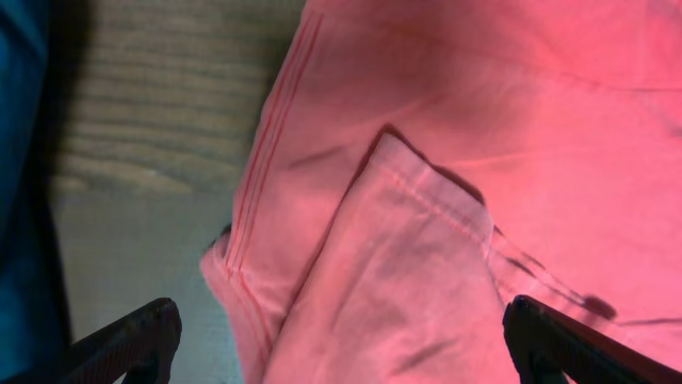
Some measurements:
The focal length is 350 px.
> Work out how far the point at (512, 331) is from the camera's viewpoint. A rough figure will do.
9 cm
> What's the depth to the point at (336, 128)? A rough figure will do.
19 cm
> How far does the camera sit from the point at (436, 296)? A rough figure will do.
20 cm
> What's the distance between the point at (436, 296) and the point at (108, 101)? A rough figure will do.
21 cm
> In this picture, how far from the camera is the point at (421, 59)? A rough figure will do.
19 cm
